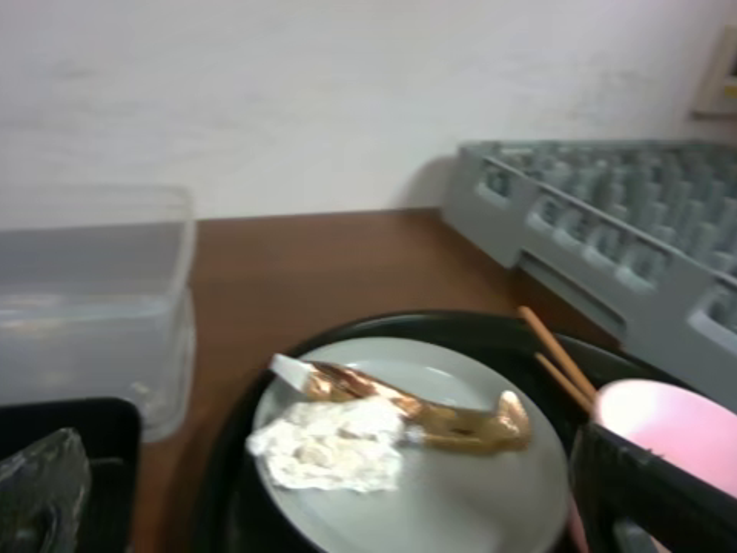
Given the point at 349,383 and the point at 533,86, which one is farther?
the point at 533,86

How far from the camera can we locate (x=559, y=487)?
299 millimetres

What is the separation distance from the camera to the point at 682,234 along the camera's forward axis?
59.5cm

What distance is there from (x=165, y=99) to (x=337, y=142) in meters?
0.211

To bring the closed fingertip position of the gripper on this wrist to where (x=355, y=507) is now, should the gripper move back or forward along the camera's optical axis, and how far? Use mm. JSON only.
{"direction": "forward", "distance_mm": 187}

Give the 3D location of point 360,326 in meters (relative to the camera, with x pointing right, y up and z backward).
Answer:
(-0.008, -0.040, -0.404)

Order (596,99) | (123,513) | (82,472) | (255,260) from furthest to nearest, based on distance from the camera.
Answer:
(596,99) > (255,260) > (123,513) > (82,472)

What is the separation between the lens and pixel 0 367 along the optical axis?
0.829 feet

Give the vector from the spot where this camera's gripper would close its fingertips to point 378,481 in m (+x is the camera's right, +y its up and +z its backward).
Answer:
(0.013, -0.083, -0.189)

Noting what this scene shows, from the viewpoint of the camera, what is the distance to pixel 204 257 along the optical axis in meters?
0.529

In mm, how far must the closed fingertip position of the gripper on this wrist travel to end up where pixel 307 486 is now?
198

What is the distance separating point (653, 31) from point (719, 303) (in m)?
0.532

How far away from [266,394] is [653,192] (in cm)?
60.6

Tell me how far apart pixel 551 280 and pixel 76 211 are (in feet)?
1.506

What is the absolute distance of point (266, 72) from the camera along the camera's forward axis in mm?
563

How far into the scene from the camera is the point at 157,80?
1.714ft

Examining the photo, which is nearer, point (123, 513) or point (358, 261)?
point (123, 513)

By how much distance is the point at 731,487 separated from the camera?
9.63 inches

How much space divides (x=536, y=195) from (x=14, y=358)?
0.484 m

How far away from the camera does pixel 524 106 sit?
71.8 centimetres

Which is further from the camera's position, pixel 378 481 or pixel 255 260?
pixel 255 260

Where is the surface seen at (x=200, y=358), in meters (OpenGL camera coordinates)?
(-0.133, -0.065, -0.385)

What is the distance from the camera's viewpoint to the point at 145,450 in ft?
0.991

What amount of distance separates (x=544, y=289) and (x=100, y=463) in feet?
1.469

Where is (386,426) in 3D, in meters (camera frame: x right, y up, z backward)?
(0.010, -0.087, -0.291)

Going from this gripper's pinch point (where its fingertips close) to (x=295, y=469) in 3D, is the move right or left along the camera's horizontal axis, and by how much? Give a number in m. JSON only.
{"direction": "left", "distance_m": 0.033}

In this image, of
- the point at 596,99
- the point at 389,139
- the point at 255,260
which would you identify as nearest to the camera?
the point at 255,260
